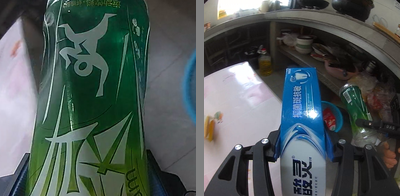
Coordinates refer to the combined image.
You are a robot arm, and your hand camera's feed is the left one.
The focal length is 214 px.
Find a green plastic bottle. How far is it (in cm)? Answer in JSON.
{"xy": [91, 112], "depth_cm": 9.4}
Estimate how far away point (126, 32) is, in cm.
11.3
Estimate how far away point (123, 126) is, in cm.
9.4
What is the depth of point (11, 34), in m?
0.549
